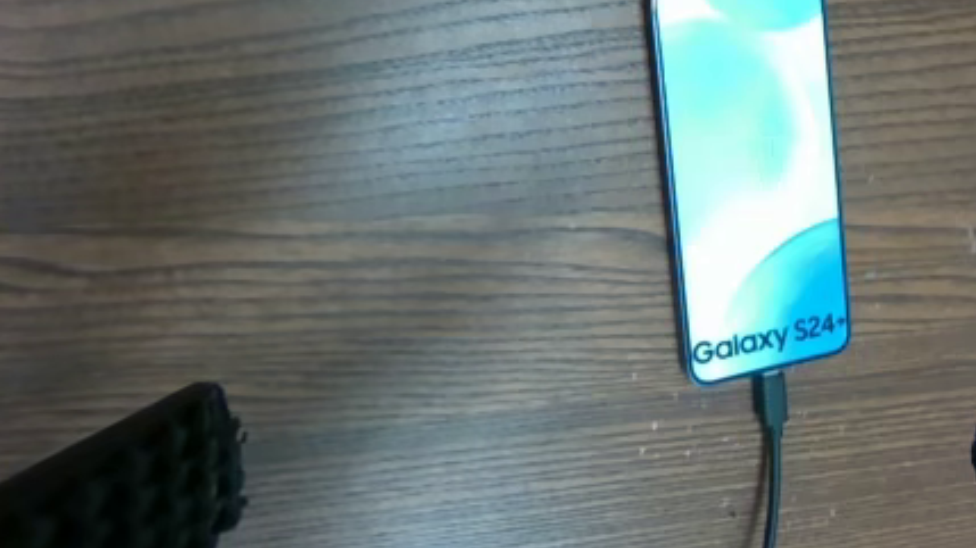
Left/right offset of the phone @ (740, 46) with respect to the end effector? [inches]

right by 2.2 inches

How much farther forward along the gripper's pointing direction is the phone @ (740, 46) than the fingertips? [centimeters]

20.3 centimeters

